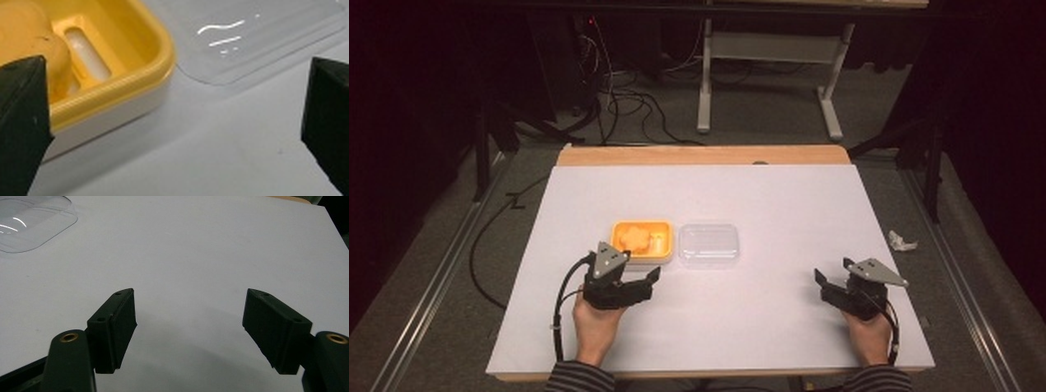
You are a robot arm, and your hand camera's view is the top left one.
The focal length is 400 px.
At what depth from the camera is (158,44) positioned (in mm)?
183

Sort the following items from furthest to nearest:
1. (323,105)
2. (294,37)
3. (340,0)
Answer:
(340,0), (294,37), (323,105)

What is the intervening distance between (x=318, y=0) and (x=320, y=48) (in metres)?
0.05

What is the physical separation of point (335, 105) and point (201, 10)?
0.17 metres

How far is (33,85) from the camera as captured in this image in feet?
0.28

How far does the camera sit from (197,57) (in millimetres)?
228

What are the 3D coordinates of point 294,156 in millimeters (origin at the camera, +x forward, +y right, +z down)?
(199, 57, 27)

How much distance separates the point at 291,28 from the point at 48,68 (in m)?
0.16

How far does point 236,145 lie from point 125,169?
0.06m

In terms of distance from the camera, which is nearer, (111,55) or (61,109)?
(61,109)

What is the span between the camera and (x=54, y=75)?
15.9 centimetres

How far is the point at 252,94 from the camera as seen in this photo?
0.22 m

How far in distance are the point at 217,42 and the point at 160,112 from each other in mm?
62

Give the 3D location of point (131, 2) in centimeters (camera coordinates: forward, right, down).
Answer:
(19.5, -2.2, -4.8)

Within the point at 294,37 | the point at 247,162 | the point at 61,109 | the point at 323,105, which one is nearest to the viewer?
the point at 323,105

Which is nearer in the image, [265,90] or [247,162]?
[247,162]

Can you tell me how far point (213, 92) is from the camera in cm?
21.5

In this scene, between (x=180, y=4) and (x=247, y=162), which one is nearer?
(x=247, y=162)

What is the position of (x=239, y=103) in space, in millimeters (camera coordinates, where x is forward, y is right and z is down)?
(213, 33, 2)

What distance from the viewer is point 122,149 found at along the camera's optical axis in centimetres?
18.7

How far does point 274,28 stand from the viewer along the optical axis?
252 mm

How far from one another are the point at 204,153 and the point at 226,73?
5.2 centimetres

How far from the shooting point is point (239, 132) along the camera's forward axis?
0.665ft
